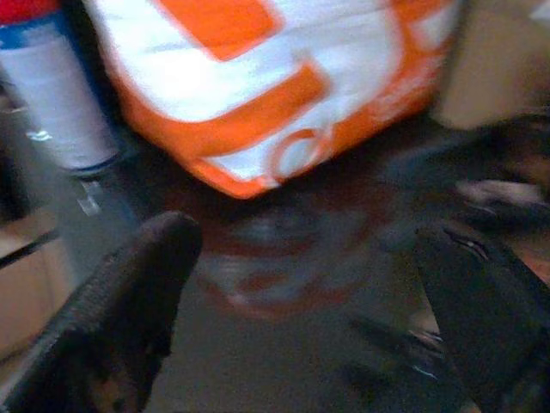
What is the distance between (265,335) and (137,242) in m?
0.177

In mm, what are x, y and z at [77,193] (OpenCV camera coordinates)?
(-205, -16, 353)

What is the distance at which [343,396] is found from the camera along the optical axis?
201 millimetres

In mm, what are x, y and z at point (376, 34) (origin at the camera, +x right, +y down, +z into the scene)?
(81, -142, 279)

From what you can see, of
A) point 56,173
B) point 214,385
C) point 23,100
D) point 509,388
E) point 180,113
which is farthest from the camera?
point 56,173

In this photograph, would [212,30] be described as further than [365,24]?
No

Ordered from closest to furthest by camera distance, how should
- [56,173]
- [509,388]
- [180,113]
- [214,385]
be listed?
[509,388]
[214,385]
[180,113]
[56,173]

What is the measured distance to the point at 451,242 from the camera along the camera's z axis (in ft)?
0.270

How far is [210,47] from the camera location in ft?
0.759

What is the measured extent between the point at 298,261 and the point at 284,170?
0.287 feet

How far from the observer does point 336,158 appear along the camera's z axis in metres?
0.339

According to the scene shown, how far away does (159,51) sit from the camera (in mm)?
234

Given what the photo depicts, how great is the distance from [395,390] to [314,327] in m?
0.060

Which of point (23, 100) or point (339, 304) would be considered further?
point (23, 100)

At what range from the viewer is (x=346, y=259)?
0.265 m

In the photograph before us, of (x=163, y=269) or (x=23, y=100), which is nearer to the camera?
(x=163, y=269)

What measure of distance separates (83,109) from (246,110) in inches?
6.84

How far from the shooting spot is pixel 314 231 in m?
0.285

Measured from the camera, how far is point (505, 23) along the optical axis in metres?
0.291

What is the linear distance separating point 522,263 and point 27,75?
1.194 ft

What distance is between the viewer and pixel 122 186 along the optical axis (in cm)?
35.0

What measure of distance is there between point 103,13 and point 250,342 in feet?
0.796

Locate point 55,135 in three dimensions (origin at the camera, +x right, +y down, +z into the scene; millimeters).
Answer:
(-220, -73, 340)
